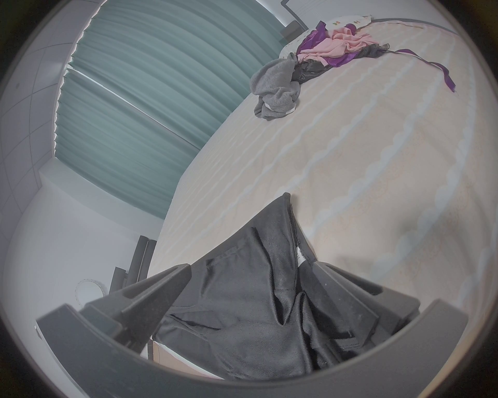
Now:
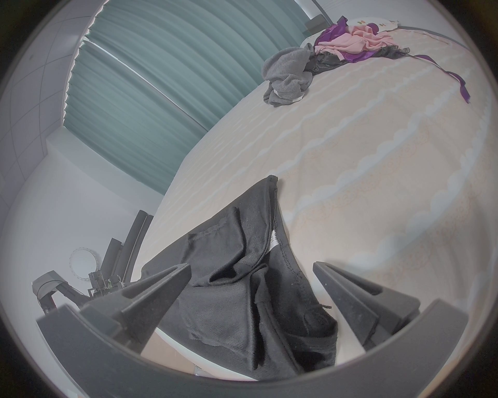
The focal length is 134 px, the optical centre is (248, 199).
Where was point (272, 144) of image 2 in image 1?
[275, 159]
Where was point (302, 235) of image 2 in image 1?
[327, 248]
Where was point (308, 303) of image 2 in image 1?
hidden
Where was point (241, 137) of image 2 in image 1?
[239, 154]
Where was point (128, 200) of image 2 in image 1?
[128, 226]
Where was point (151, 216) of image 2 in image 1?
[153, 241]
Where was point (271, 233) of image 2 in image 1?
[296, 250]
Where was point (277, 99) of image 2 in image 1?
[270, 113]
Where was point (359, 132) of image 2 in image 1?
[360, 140]
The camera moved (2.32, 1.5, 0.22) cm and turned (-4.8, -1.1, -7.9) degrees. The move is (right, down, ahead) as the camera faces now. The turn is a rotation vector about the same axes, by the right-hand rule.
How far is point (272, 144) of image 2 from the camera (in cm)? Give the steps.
In image 1: (275, 159)
Lens distortion: small
Corrected for the turn = (275, 159) rotated by (4.8, 1.1, 7.9) degrees = (285, 151)
Disparity in x = 285 - 272 = 13 px
Pixels from centre = 285 - 248 = 37 px
Depth = (focal length * move right - pixels from centre * move ahead) / disparity = (134 * 2.32 - 37 * 0.22) / 13 = (310.88 - 8.14) / 13 = 302.74 / 13 = 23.3 cm
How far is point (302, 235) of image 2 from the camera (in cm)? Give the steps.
In image 1: (327, 248)
Lens distortion: too large to triangulate
Depth by eye ~ 11.9 cm
